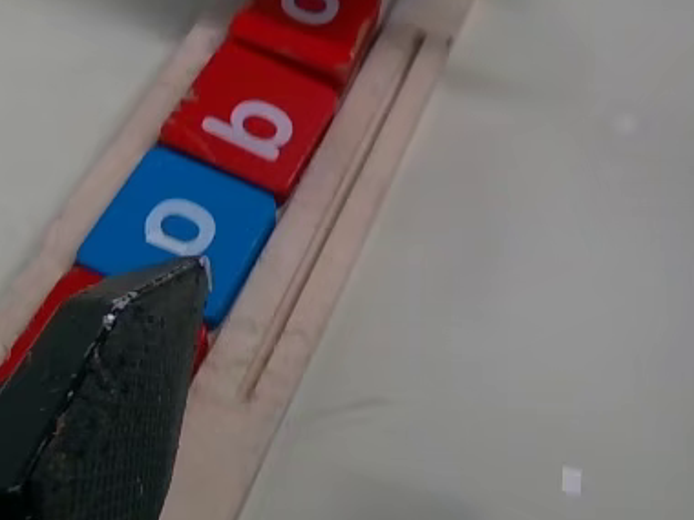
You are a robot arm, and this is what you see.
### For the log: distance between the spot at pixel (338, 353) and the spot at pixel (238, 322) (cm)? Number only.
2.1

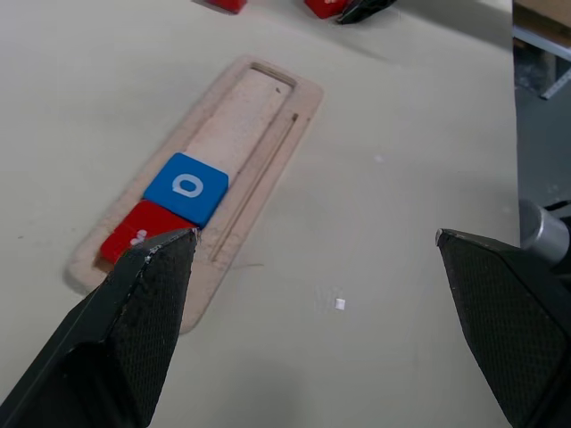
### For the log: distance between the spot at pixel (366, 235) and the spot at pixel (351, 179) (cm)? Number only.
3.4

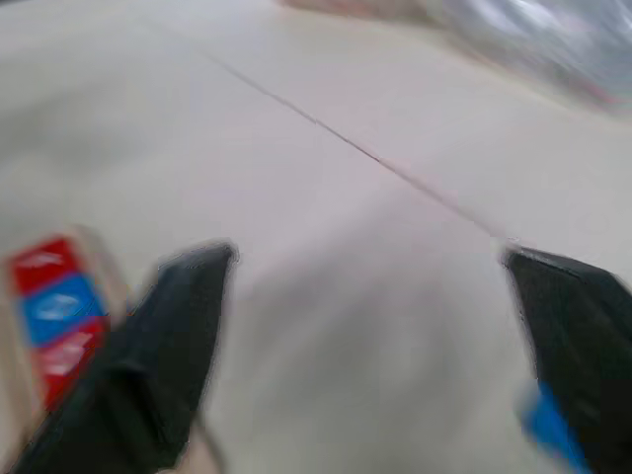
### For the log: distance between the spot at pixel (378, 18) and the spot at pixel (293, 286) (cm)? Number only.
27.5

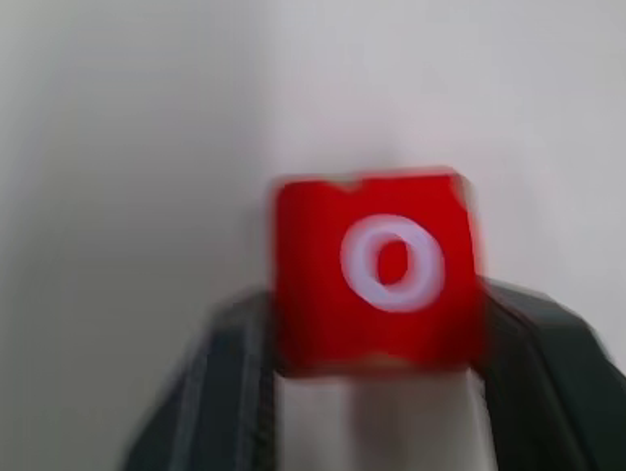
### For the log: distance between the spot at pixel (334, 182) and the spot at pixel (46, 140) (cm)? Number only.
5.9

